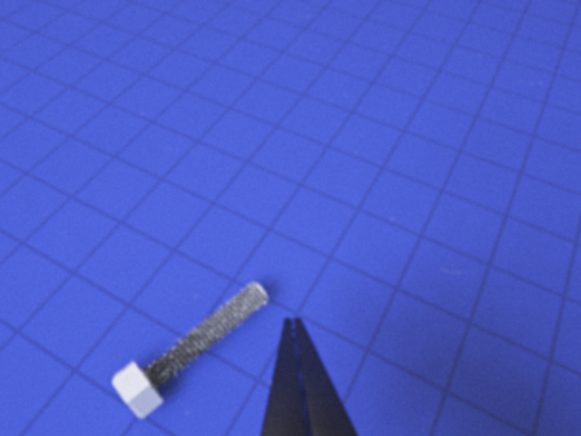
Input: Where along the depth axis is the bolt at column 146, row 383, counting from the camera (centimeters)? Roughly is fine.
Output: 15
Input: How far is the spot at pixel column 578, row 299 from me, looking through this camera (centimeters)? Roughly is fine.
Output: 20
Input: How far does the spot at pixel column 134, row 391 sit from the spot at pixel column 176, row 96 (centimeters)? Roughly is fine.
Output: 20
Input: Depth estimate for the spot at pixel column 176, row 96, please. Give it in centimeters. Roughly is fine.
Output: 28
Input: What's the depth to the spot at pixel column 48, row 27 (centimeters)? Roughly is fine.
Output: 33
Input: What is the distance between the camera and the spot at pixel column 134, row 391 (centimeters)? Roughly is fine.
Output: 15
